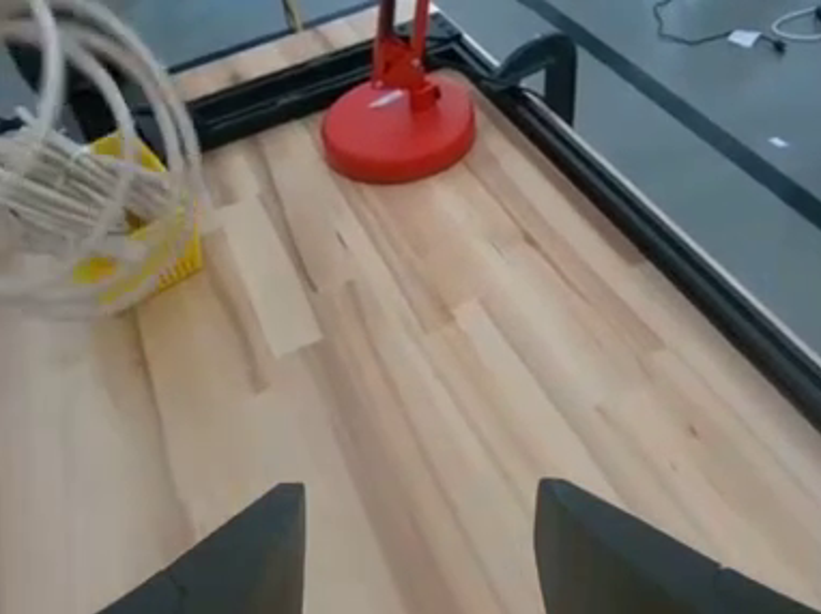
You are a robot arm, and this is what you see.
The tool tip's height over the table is 11.6 in.
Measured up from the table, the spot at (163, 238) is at 2.2 in.
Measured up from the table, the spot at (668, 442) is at 0.0 in.
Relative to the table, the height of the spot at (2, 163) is 5.9 in.
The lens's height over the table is 15.5 in.
